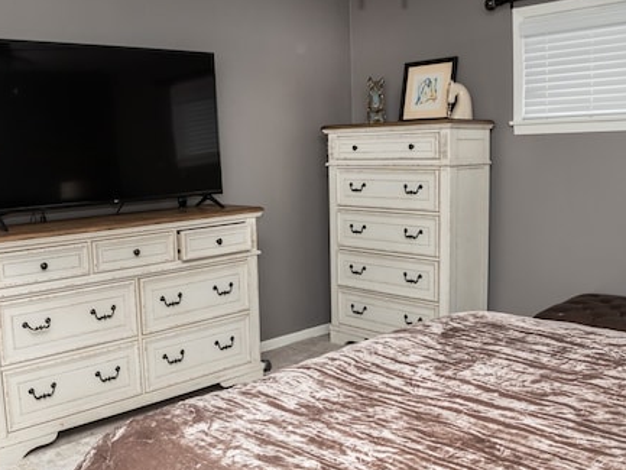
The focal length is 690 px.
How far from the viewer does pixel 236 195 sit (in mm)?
4369

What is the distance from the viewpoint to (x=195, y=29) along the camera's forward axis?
13.3 feet

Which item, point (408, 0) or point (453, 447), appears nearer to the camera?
point (453, 447)

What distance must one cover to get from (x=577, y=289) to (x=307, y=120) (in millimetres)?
2021

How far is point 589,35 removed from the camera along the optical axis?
3.86m

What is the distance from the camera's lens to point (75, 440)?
3.17 meters

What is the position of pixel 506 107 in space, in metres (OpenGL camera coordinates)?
(1.15, 0.76, -4.22)

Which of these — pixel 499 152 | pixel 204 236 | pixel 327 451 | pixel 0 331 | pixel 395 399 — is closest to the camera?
pixel 327 451

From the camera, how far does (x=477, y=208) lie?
4191mm

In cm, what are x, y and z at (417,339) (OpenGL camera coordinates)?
(36, -36, -240)

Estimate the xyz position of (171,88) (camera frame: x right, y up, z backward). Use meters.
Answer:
(-0.76, 0.79, -3.66)

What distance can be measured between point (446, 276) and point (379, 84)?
142 cm

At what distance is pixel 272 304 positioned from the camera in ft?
15.2

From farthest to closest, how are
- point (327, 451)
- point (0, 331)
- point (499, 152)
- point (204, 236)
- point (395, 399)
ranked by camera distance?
point (499, 152), point (204, 236), point (0, 331), point (395, 399), point (327, 451)

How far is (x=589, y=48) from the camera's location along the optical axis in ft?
12.7

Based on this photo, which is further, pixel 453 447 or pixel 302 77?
pixel 302 77

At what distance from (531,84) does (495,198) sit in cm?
70

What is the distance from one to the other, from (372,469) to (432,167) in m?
2.72

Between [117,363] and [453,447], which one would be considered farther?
[117,363]

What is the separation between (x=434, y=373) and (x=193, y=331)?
72.0 inches

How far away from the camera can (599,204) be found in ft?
12.8

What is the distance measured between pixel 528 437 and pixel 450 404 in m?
0.24

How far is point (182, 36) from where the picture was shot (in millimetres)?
3994
